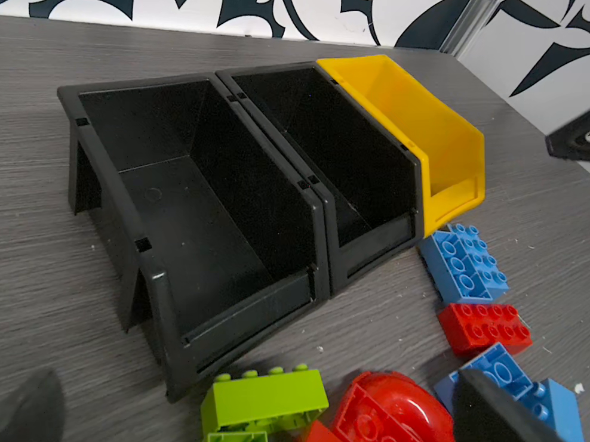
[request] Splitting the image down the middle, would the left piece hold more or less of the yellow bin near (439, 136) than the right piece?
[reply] less
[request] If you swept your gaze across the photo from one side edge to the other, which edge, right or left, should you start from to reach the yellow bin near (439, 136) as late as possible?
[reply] left
